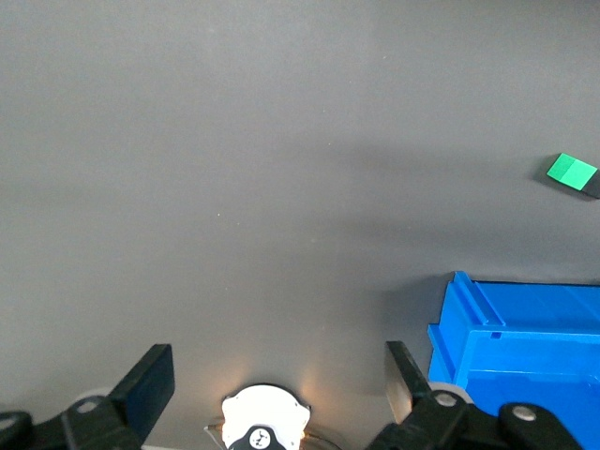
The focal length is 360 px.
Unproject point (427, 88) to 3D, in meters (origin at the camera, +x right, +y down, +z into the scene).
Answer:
(0.170, -0.193, 0.495)

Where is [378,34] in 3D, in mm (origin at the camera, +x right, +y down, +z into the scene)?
(98, -255, 472)

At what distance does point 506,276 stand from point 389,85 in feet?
1.219

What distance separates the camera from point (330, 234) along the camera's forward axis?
1.949 feet

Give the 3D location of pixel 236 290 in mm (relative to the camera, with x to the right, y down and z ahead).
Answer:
(-118, 109, 649)

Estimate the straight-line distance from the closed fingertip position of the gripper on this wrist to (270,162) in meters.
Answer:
0.422

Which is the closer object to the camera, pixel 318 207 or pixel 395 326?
pixel 318 207

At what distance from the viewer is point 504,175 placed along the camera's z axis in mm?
539

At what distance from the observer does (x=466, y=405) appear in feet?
0.337

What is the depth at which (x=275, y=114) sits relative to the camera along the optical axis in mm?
523

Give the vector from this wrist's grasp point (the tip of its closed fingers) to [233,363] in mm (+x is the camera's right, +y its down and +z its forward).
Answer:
(-127, 204, 555)

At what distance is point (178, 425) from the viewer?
808 mm

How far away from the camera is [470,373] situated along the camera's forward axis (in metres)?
0.675

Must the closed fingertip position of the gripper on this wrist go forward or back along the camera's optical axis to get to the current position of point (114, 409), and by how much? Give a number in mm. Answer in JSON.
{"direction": "back", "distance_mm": 58}

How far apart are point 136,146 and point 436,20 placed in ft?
1.503

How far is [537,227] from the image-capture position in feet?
1.867

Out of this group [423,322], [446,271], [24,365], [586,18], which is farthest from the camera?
[24,365]

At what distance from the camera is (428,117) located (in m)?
0.511

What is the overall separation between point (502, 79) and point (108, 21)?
0.536 meters

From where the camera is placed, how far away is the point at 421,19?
462 millimetres

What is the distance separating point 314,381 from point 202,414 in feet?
0.883

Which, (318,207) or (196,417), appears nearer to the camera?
(318,207)

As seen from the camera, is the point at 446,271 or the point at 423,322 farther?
the point at 423,322

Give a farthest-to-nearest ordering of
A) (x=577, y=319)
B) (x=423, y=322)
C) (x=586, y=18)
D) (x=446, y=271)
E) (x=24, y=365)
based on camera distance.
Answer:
(x=24, y=365), (x=423, y=322), (x=446, y=271), (x=577, y=319), (x=586, y=18)

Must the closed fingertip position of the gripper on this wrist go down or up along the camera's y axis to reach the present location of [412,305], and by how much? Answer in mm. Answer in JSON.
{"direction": "down", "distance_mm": 72}

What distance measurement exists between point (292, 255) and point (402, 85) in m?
0.309

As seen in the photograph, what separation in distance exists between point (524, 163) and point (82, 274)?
758 mm
